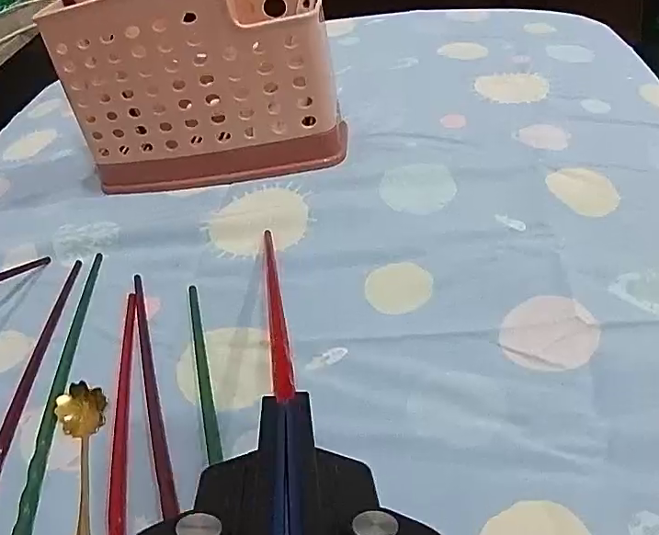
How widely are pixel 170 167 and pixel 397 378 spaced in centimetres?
22.9

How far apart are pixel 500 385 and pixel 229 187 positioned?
0.226m

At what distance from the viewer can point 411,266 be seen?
11.73 inches

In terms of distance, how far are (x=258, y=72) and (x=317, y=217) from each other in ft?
0.321

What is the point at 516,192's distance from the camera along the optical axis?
328 millimetres

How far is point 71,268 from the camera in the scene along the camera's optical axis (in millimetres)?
344

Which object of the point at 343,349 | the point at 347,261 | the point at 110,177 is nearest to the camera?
the point at 343,349

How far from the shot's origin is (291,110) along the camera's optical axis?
0.355 meters

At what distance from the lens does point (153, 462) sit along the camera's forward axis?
0.763 feet

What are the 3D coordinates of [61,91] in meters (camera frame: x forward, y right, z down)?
(0.608, -0.319, -0.214)

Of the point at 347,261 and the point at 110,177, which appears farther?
the point at 110,177

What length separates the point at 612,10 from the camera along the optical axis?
836 mm

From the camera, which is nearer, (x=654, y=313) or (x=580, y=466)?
(x=580, y=466)

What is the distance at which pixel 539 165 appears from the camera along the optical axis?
34.5 cm

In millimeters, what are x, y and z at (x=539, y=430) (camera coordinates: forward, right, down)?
(217, 87, 66)

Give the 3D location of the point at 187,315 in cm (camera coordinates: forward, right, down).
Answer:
(29.7, -7.5, 2.6)

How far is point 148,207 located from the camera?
15.06 inches

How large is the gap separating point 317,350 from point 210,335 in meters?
0.058

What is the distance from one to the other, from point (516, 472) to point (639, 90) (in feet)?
1.175

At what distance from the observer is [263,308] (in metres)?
0.292

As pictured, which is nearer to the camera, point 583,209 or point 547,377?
point 547,377

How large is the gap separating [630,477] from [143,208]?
0.336m

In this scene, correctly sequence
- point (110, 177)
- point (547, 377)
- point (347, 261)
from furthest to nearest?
point (110, 177), point (347, 261), point (547, 377)
